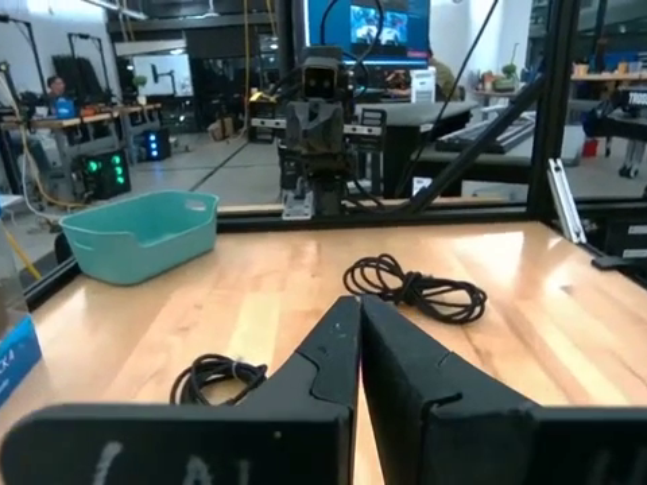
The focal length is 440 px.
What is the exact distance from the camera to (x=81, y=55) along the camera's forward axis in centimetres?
488.7

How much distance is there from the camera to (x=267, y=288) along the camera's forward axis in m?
0.546

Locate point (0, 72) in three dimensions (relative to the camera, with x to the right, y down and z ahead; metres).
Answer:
(-2.826, -1.491, 3.738)

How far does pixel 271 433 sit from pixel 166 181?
5062 millimetres

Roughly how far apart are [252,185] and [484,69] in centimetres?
334.2

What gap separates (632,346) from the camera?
0.399m

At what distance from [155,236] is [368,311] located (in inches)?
27.17

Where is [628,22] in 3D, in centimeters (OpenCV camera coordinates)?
(314.1, -226.9, 453.5)

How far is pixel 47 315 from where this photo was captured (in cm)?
49.8

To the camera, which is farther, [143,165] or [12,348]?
[143,165]

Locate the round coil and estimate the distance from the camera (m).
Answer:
[217,377], 0.370 m

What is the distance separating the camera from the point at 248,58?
535.6 centimetres

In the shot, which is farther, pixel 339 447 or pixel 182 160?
pixel 182 160

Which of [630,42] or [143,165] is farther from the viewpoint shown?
[143,165]

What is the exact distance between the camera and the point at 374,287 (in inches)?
20.54

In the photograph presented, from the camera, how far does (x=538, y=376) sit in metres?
0.364

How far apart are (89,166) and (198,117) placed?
66.38 inches

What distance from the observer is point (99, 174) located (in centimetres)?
445.1
